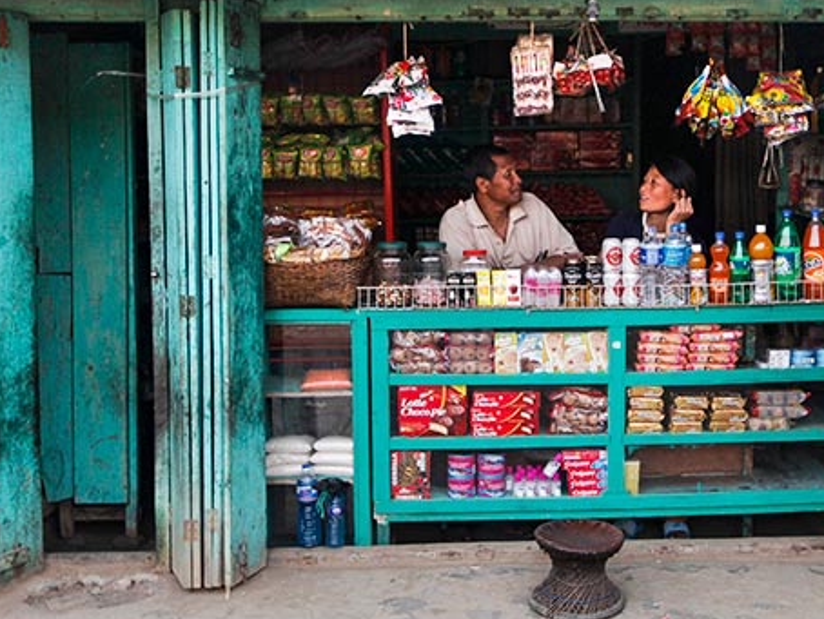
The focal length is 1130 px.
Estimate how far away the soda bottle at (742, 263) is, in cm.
548.4
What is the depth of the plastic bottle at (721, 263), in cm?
546.1
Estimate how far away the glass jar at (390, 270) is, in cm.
552.7
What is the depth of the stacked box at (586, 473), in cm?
542.2
